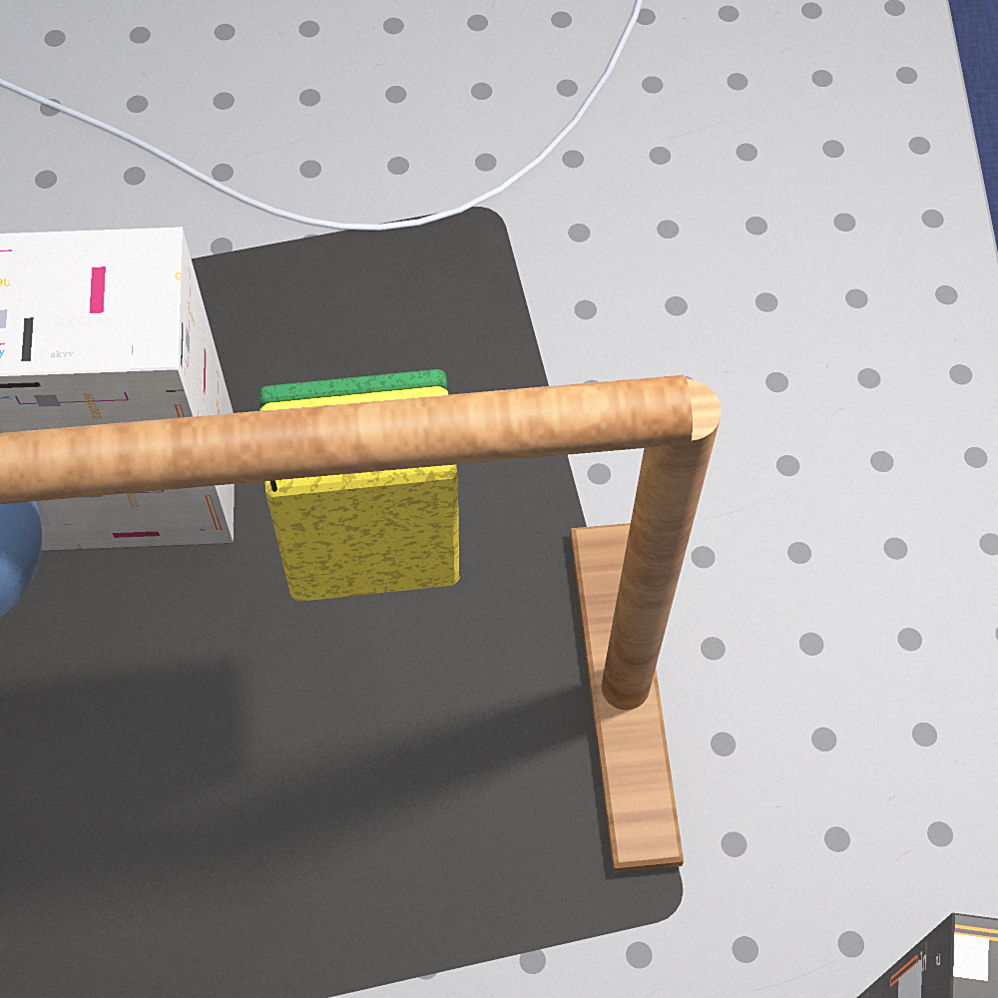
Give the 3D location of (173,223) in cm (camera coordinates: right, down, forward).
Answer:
(-16.6, -14.1, 92.0)

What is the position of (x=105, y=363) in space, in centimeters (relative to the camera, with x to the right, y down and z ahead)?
(-15.1, -5.2, 69.2)

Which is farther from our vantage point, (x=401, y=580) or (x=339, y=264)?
(x=339, y=264)

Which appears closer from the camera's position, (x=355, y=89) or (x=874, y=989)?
(x=874, y=989)

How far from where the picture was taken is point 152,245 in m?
0.715

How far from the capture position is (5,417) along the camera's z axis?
72.1cm

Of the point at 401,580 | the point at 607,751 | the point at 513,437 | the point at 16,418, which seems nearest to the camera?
the point at 513,437

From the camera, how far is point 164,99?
0.952 metres

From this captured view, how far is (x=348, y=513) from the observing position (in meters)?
0.603

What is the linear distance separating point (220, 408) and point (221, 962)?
9.56 inches

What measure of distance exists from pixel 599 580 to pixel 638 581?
0.522ft

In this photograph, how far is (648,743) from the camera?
0.794 metres

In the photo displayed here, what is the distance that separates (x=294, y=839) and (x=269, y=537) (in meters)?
0.145

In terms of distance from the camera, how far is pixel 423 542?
633 mm

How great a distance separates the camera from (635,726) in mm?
797

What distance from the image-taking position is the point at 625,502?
856 mm

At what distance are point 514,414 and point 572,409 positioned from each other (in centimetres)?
1.8
